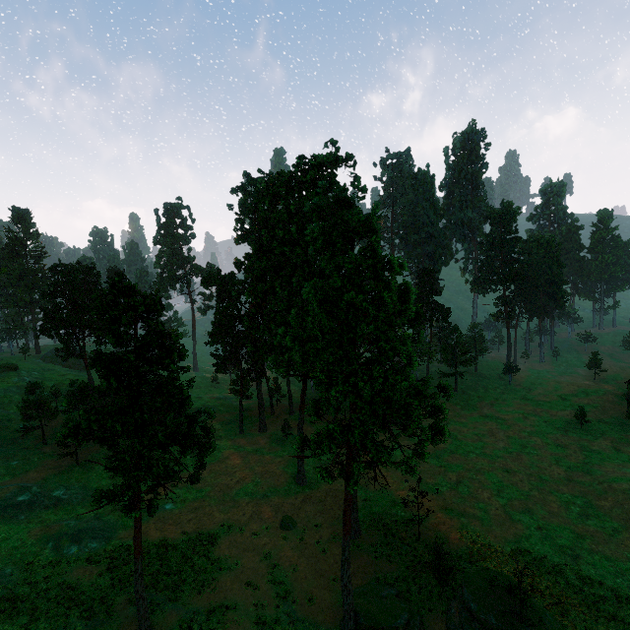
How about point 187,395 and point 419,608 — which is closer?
point 187,395

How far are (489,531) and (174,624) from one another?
92.6 feet

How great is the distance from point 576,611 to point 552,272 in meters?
68.6

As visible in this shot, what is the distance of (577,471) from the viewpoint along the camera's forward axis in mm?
39125

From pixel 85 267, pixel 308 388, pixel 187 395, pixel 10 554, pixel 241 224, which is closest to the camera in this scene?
pixel 187 395

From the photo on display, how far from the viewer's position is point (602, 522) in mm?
30938

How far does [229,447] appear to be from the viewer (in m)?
46.5

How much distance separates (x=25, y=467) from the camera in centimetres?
3678

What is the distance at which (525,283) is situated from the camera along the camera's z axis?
7150 cm

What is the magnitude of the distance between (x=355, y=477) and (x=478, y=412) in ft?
162

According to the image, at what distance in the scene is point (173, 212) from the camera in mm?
74250

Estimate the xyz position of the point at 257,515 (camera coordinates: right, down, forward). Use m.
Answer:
(-6.12, 21.30, 33.50)

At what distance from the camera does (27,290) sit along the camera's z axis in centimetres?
6906

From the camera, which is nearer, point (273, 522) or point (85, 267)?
point (273, 522)

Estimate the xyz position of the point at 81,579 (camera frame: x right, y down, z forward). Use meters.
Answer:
(-18.43, 20.83, 24.83)

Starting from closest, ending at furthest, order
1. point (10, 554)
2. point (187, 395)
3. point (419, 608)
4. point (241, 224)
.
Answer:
point (187, 395)
point (419, 608)
point (10, 554)
point (241, 224)

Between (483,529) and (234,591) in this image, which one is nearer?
(234,591)

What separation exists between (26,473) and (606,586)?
5674 cm

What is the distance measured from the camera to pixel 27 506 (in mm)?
30719

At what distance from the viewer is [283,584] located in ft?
85.6

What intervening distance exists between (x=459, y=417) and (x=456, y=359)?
12.3m

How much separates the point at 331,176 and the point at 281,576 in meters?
34.3

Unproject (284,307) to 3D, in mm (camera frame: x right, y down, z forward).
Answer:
(-2594, -638, 27219)
